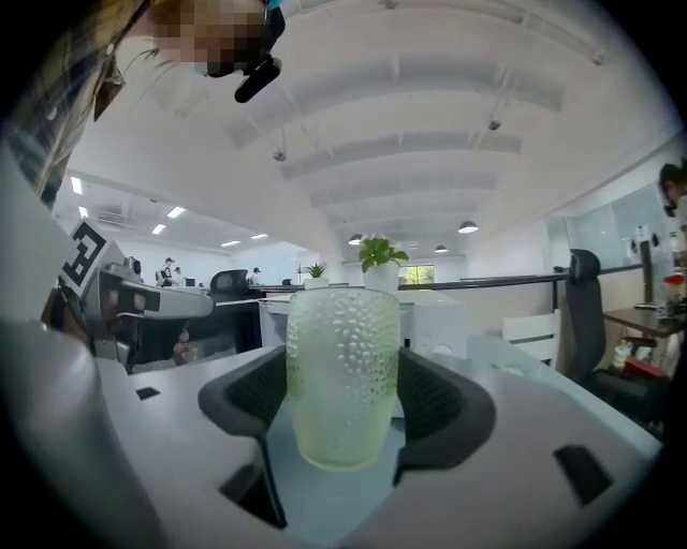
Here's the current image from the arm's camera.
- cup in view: Yes
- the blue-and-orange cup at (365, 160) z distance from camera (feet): Not found
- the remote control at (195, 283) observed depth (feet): Not in frame
